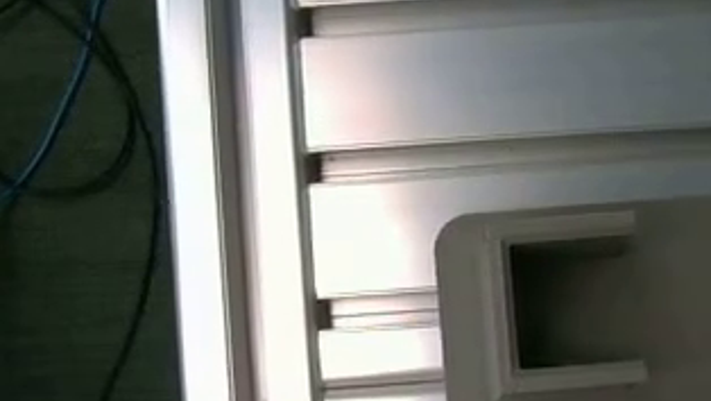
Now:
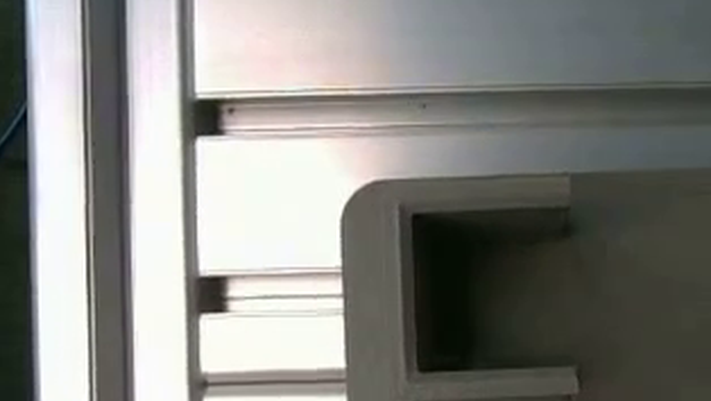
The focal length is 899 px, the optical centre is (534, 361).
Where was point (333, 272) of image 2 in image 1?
[425, 291]
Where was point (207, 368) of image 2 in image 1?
[326, 375]
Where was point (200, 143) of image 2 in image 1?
[312, 189]
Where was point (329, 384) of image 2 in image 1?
[427, 383]
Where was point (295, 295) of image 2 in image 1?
[391, 311]
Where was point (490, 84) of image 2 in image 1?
[550, 130]
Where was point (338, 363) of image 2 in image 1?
[435, 366]
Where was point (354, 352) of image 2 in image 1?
[453, 356]
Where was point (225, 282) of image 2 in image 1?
[332, 303]
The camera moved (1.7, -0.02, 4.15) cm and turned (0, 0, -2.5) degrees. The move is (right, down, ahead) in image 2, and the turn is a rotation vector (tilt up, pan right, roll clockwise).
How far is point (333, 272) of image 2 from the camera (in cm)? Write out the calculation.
Same point in image 1: (425, 291)
Lens distortion: small
Corrected for the turn = (425, 291) rotated by (0, 0, 2.5) degrees = (428, 286)
Shift in x = 428 − 333 = 95 px
Pixels from centre = 428 − 534 = -106 px
Depth = (focal length × move right − pixels from centre × move ahead) / shift = (899 × 1.7 − (-106) × 4.15) / 95 = (1528.3 − (-439.9)) / 95 = 1968.2 / 95 = 20.7 cm
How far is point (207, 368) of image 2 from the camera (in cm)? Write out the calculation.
Same point in image 1: (326, 375)
Lens distortion: small
Corrected for the turn = (326, 375) rotated by (0, 0, 2.5) degrees = (326, 366)
Shift in x = 326 − 207 = 119 px
Pixels from centre = 326 − 534 = -208 px
Depth = (focal length × move right − pixels from centre × move ahead) / shift = (899 × 1.7 − (-208) × 4.15) / 119 = (1528.3 − (-863.2)) / 119 = 2391.5 / 119 = 20.1 cm
